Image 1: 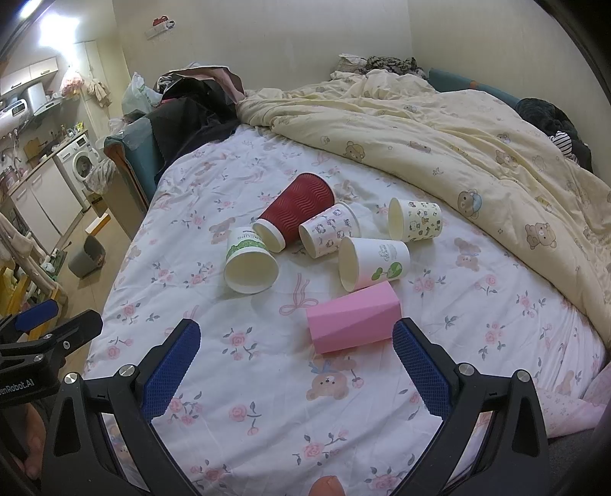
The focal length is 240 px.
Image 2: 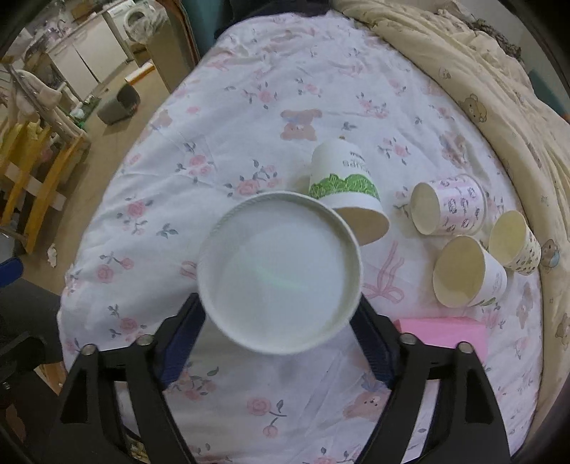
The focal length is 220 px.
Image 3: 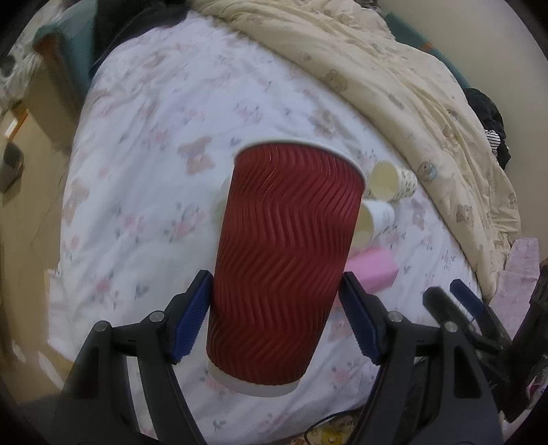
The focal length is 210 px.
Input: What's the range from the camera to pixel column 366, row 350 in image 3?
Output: Somewhere near 67 millimetres.
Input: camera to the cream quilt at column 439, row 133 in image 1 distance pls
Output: 477 millimetres, roughly.
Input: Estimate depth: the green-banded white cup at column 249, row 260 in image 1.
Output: Estimated at 291 millimetres.
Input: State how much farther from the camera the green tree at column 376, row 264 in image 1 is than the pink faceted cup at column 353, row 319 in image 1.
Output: About 45 millimetres.
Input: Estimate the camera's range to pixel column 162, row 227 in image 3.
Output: Roughly 239 millimetres from the viewpoint.
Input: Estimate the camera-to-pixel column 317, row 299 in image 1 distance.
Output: Approximately 303 millimetres.
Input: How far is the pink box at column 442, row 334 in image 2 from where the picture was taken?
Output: Approximately 127 millimetres.
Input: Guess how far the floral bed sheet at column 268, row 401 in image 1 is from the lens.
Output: Around 216 millimetres.
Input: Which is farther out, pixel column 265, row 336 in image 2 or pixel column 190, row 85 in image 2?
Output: Pixel column 190, row 85 in image 2 is deeper.
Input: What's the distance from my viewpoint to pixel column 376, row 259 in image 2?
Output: Pixel column 376, row 259 in image 2 sits about 197 millimetres away.
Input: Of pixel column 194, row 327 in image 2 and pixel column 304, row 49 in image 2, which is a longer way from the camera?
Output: Pixel column 304, row 49 in image 2 is further.
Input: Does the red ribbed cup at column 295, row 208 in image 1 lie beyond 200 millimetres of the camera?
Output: Yep
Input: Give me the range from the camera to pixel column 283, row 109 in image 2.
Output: I'd estimate 258 millimetres.
